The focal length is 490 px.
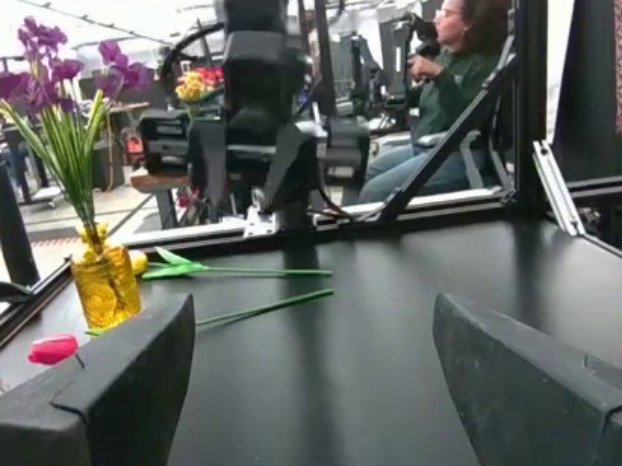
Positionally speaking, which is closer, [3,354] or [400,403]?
[400,403]

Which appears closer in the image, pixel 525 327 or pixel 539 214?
pixel 525 327

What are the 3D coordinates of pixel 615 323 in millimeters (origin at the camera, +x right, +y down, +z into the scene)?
(273, 81, 459)

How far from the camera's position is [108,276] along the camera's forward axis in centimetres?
49.8

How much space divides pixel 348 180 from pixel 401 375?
0.169m

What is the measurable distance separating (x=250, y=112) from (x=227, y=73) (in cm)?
3.4

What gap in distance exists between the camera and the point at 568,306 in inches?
19.44

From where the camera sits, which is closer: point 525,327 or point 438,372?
point 525,327

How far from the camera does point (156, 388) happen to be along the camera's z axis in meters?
0.079

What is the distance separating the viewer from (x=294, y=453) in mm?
345

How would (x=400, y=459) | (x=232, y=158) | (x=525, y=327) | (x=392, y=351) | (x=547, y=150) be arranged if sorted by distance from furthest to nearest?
(x=547, y=150) > (x=392, y=351) > (x=232, y=158) > (x=400, y=459) > (x=525, y=327)

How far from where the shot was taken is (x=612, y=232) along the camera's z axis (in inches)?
30.84

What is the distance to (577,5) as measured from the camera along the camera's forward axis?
9.840 ft

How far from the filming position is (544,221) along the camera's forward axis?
73.0 cm

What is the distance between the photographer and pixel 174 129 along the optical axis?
37.3 cm

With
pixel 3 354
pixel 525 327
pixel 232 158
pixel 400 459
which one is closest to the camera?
pixel 525 327

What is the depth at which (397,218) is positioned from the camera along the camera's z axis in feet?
2.549

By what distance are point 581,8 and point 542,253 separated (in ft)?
9.869

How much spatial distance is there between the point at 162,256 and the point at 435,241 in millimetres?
400

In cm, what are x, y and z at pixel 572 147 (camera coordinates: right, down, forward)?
(164.6, -54.0, 319.9)

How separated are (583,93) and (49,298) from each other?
3260mm

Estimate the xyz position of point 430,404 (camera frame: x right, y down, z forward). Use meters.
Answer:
(0.090, 0.130, 0.378)

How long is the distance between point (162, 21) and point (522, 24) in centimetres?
450.0
